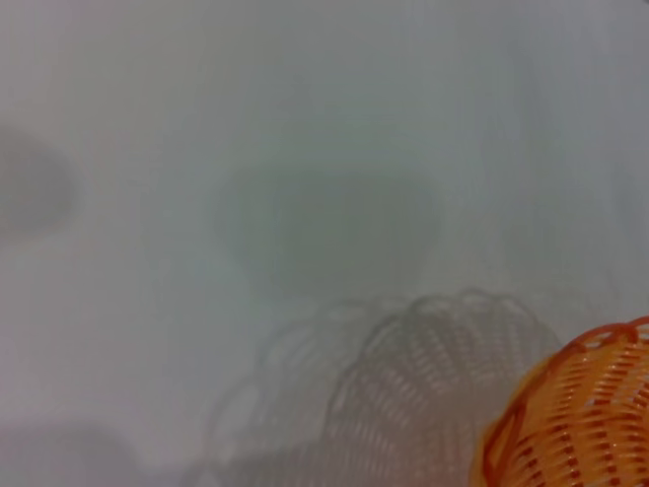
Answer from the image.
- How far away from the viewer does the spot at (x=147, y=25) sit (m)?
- Roughly 0.217 m.
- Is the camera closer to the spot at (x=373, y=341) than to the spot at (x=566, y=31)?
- Yes.
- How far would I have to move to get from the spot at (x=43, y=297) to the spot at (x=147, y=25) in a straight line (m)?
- Roughly 0.102 m.
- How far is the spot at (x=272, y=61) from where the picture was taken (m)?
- Roughly 0.249 m.
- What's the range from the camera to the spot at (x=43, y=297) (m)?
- Roughly 0.176 m.
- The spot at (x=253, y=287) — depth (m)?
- Roughly 0.219 m.
